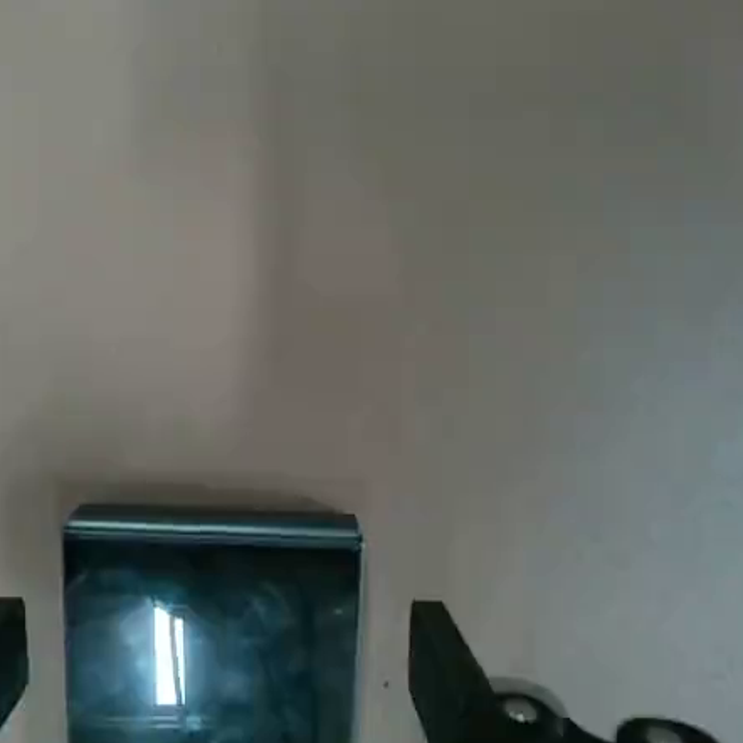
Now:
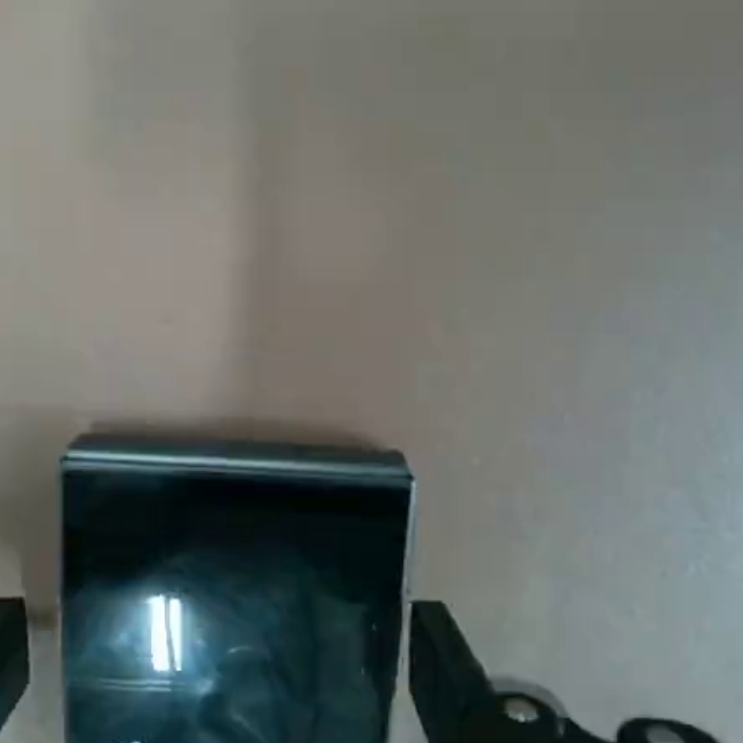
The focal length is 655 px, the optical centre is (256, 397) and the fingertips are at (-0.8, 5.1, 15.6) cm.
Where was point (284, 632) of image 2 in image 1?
[257, 676]
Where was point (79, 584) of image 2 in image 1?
[81, 634]
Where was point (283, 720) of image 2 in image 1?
out of view
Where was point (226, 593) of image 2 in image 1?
[206, 641]
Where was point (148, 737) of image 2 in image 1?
out of view
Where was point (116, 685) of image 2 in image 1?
[114, 722]
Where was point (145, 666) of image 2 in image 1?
[139, 706]
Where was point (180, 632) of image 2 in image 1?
[168, 676]
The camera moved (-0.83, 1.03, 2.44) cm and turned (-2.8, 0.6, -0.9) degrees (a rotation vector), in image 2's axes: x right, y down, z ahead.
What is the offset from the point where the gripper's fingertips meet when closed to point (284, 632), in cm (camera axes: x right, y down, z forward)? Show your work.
Match in image 1: (257, 676)
Lens distortion: small
Without the rotation = (257, 676) rotated by (2.8, -0.6, 0.9) degrees = (246, 639)
Shift in x = 246 - 284 = -38 px
Pixels from centre = 246 - 256 = -10 px
Depth = (focal length * move right - pixels from centre * move ahead) / shift = (655 * (-0.83) - (-10) * 2.44) / (-38) = (-543.65 - (-24.4)) / (-38) = -519.25 / (-38) = 13.7 cm
Right of the camera = (x - centre x) * depth / focal length = (284 - 256) * 13.7 / 655 = 0.6 cm
Down from the camera = (y - centre y) * depth / focal length = (632 - 397) * 13.7 / 655 = 4.9 cm
Offset = (right, down, depth) - fingertips = (0.6, 4.9, 13.7) - (-0.8, 5.1, 15.6) = (1.4, -0.2, -1.9) cm
Is that point where the fingertips would close? yes
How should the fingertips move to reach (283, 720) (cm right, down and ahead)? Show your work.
Match in image 1: out of view, so can't triangulate
Depth: about 14.0 cm
Right of the camera = (x - centre x) * depth / focal length = (283 - 256) * 14.0 / 655 = 0.6 cm
Down from the camera = (y - centre y) * depth / focal length = (720 - 397) * 14.0 / 655 = 6.9 cm
Offset = (right, down, depth) - fingertips = (0.6, 6.9, 14.0) - (-0.8, 5.1, 15.6) = (1.4, 1.8, -1.6) cm
Is that point where the fingertips would close? maybe
